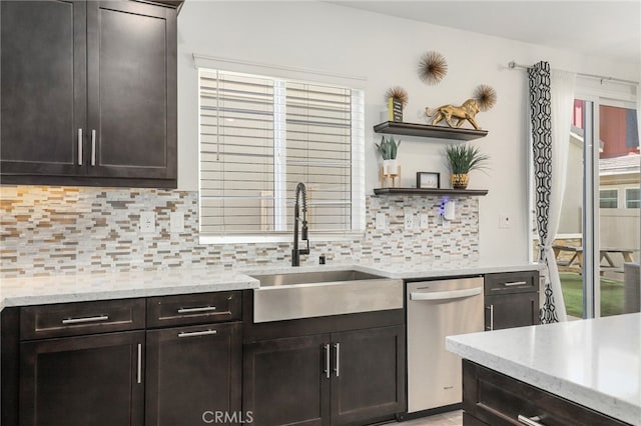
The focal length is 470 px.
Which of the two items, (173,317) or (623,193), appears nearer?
(173,317)

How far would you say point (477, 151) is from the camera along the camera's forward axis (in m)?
3.79

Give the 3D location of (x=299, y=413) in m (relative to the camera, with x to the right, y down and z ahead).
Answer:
(-0.11, 1.06, 2.46)

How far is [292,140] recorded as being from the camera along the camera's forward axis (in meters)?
3.27

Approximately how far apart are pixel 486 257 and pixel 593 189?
1.52 m

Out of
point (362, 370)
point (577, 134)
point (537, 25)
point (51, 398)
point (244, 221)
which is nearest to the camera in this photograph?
point (51, 398)

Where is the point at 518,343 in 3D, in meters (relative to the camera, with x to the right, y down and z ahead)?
(0.51, 0.34, 1.21)

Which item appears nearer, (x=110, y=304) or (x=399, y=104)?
(x=110, y=304)

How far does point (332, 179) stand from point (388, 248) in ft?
2.21

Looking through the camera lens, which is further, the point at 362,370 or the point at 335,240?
the point at 335,240

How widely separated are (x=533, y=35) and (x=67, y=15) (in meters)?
3.52

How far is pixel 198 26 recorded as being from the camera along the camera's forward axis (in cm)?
297

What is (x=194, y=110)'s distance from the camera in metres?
2.95

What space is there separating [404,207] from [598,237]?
7.48ft

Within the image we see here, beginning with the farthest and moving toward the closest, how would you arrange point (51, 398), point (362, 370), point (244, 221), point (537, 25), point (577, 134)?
point (577, 134) → point (537, 25) → point (244, 221) → point (362, 370) → point (51, 398)

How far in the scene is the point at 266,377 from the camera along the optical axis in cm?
238

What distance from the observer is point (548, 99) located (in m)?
4.00

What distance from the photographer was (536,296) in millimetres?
3213

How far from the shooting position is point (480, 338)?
126 centimetres

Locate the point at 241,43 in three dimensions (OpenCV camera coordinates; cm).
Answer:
(-52, -112, 308)

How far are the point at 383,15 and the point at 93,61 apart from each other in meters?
2.13

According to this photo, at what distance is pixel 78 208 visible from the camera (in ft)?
8.66

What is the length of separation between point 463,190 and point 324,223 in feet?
3.64
